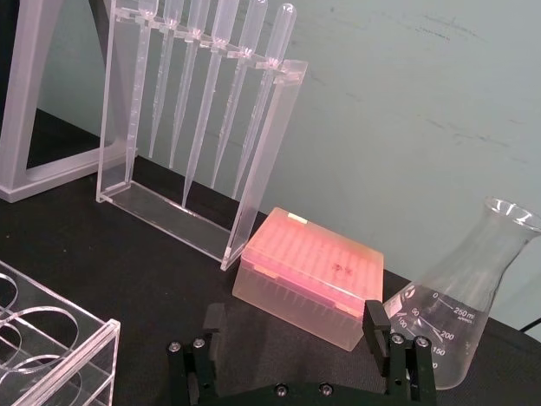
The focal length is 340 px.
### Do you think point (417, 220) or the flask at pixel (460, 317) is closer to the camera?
The flask at pixel (460, 317)

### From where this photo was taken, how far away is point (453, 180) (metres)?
Roughly 0.627 m

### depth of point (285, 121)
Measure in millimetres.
Roughly 281 mm

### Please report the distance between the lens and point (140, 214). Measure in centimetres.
Roughly 34.0 cm

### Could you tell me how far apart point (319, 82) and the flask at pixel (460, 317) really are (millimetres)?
Roughly 497 mm

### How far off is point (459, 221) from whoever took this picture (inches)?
Roughly 25.9 in

